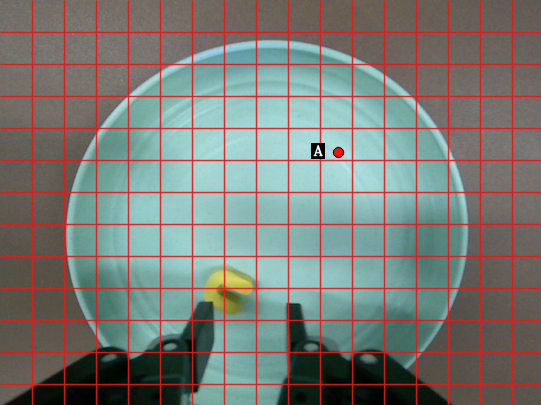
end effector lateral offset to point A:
46 millimeters to the right.
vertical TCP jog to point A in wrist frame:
85 millimeters up.
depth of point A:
175 millimeters.
